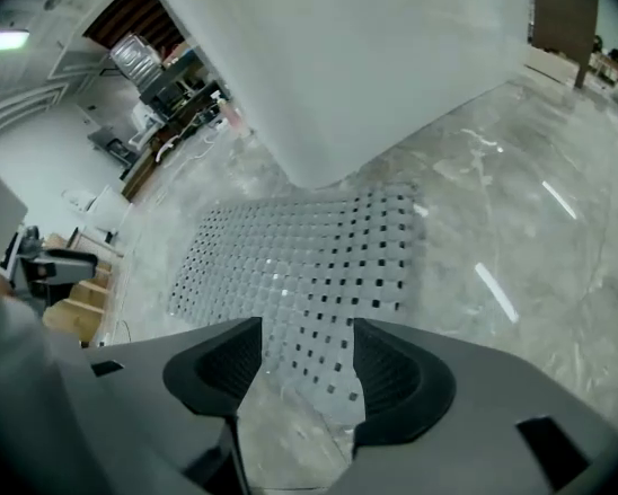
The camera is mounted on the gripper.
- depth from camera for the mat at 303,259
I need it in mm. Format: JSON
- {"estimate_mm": 319}
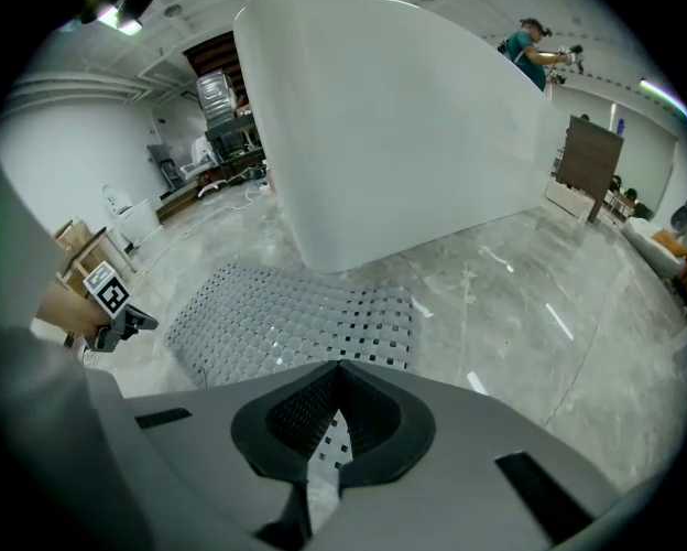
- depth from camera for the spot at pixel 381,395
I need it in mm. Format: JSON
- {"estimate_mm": 66}
